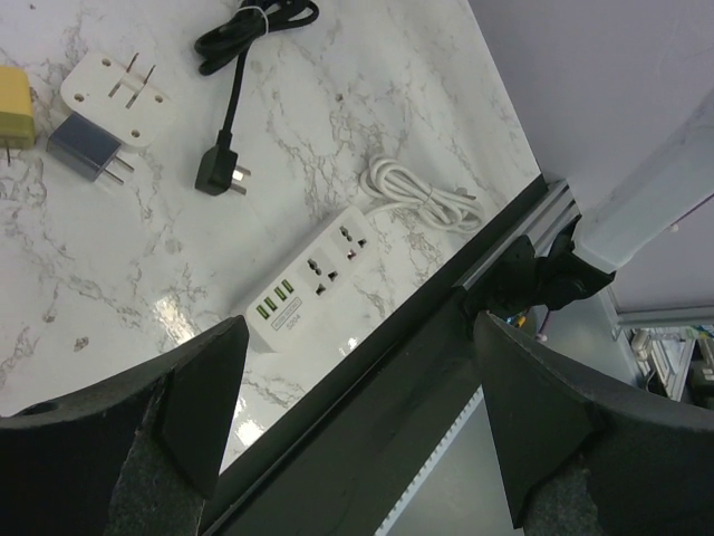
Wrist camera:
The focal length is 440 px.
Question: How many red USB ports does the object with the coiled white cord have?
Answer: None; its USB ports are green.

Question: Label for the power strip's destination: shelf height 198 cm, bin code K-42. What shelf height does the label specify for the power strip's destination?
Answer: The label specifies a shelf height of 198 cm.

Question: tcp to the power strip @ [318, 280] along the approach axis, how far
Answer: Roughly 0.157 m ahead of the tips.

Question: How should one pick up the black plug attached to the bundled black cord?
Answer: Grip the plug body, avoiding the prongs.

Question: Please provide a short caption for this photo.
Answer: Electrical accessories on a marble-patterned table

